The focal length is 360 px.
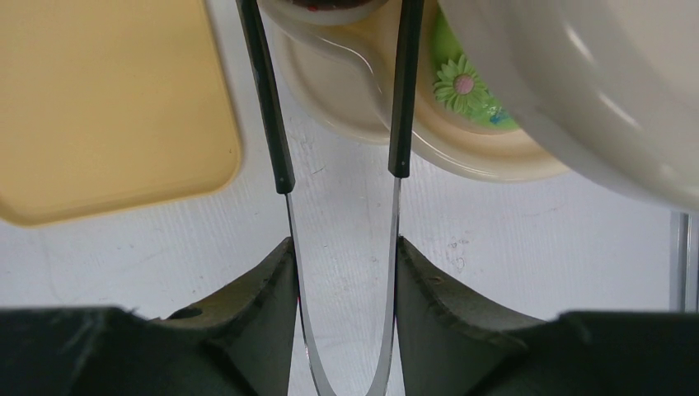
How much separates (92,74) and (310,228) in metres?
0.21

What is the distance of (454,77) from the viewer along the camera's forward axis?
134mm

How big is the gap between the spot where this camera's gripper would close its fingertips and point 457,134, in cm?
6.7

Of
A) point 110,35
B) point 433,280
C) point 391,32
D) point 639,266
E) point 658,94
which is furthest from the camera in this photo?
point 639,266

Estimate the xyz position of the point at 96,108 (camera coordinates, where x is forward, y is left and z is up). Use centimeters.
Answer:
(28.3, 20.4, 7.4)

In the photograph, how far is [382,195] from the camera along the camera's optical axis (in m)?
0.30

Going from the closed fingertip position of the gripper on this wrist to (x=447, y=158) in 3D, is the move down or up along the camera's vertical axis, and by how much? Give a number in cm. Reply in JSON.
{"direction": "up", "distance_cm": 3.7}

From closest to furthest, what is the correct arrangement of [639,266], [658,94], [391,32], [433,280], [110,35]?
[658,94]
[433,280]
[391,32]
[110,35]
[639,266]

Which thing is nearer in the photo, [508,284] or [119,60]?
[119,60]

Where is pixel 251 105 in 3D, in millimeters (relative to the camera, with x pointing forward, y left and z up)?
(282, 78, 76)

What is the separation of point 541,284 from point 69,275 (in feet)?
1.40

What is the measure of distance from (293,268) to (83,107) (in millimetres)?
277

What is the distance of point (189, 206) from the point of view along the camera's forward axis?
30.3 cm

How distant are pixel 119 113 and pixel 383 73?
0.24 metres

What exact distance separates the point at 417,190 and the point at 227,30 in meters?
0.19

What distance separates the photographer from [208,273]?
0.32m

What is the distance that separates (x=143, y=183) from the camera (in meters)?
0.30

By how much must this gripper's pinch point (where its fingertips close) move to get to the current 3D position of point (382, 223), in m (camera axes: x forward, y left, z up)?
(0.155, -0.029, -0.002)

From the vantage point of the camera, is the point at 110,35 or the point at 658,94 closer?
the point at 658,94

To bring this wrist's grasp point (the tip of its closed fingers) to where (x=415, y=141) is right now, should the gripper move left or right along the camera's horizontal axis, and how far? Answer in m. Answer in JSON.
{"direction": "right", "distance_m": 0.030}

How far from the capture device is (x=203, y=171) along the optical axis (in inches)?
11.52

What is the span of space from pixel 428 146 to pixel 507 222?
182 mm

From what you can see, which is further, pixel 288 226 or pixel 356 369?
pixel 356 369

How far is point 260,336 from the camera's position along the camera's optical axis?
0.07 m

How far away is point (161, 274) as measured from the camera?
31.9 cm

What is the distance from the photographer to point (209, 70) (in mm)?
275

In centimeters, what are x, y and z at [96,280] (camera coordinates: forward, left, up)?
(32.2, 23.2, -7.3)
